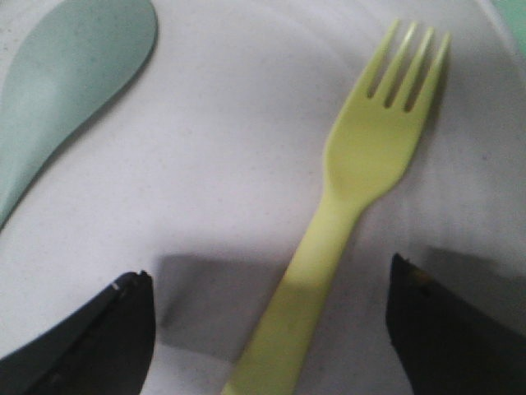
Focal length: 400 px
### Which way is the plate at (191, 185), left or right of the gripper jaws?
Left, no doubt.

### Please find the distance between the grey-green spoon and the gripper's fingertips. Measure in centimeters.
Close to 9.6 centimeters.

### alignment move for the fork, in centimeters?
Move 3.2 centimeters to the right and 4.2 centimeters up.

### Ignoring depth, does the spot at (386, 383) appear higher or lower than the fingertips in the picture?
The spot at (386, 383) is lower in the picture.

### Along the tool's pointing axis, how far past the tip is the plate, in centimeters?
Roughly 3.3 centimeters.

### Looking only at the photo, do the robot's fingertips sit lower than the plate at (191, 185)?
Yes.

